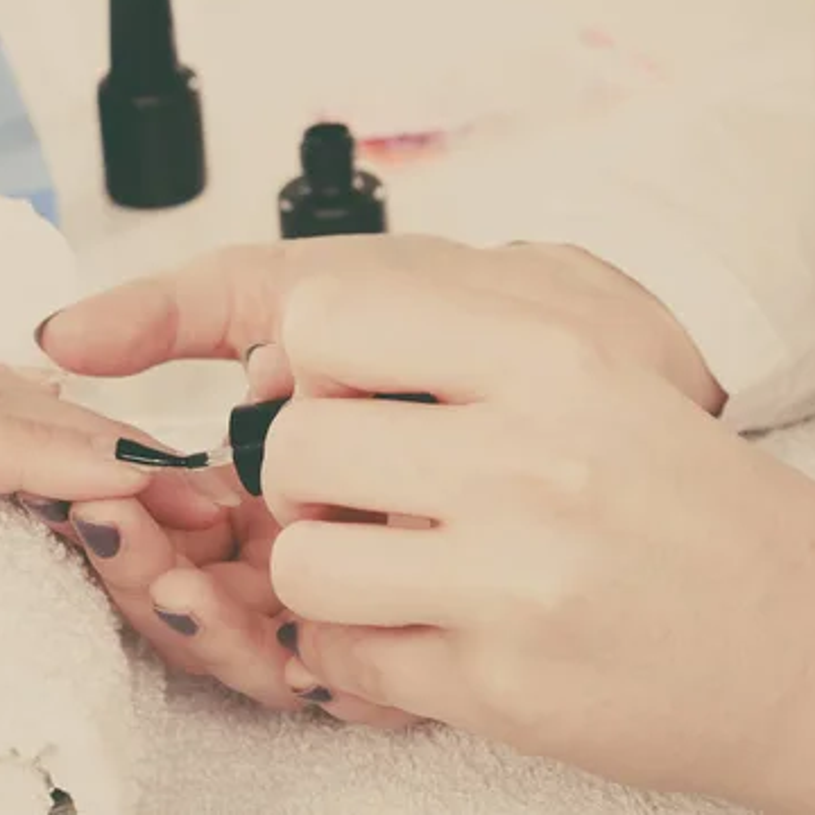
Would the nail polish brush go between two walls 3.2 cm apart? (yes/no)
Yes
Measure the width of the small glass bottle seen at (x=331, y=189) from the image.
Roughly 2.9 cm
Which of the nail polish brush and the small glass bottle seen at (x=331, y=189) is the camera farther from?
The small glass bottle
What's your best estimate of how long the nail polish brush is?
Roughly 6.5 cm
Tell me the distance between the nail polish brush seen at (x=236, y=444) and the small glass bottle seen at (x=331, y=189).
Roughly 19.8 cm
